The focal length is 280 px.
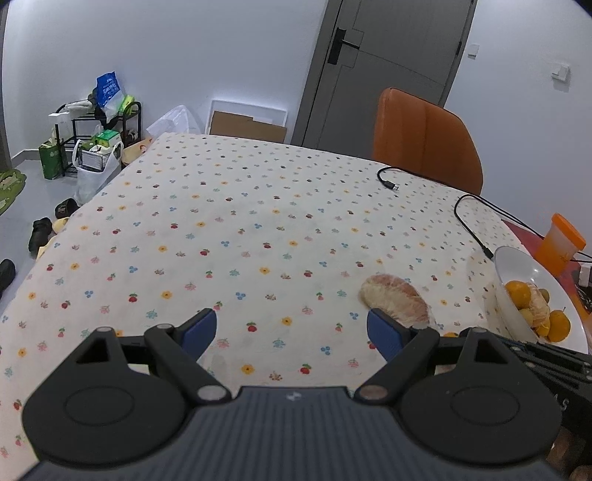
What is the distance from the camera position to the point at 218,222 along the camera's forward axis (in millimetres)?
259

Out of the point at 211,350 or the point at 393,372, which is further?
the point at 211,350

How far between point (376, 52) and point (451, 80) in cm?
52.3

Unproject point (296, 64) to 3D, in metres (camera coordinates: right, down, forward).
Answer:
(0.015, -1.028, 1.305)

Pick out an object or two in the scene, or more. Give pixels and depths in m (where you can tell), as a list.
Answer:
- black cable [471,232]
- grey door [381,56]: 1.240 m
- orange chair [426,141]: 0.649 m
- cluttered rack [93,133]: 1.301 m

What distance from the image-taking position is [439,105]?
140.5 centimetres

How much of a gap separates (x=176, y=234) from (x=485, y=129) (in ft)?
4.872

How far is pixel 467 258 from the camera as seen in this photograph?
1.027ft

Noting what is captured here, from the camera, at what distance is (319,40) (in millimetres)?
1197

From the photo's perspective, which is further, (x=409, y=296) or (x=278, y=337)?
(x=409, y=296)

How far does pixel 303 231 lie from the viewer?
0.279 m

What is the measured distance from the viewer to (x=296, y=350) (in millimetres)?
176

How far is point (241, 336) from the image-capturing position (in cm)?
17.5

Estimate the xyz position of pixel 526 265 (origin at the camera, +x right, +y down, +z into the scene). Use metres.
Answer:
(0.342, 0.025, 0.298)

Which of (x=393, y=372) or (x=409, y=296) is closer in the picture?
(x=393, y=372)

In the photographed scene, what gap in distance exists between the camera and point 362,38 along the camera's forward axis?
3.866 feet

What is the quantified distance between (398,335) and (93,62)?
2073 millimetres
